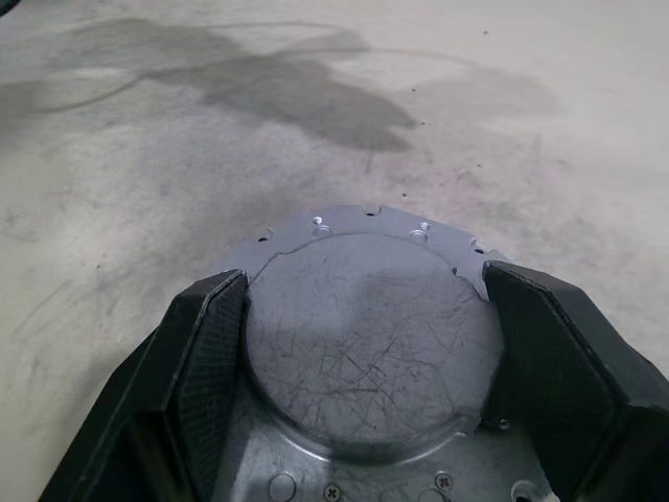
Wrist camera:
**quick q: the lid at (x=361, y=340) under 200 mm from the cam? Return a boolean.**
True

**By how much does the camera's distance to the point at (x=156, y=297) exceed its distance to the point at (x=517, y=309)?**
46 mm.

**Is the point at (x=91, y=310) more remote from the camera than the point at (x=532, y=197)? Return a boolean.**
False

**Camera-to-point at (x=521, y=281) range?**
88 mm.

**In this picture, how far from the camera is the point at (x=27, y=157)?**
190 mm.

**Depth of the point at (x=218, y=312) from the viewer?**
83 mm.

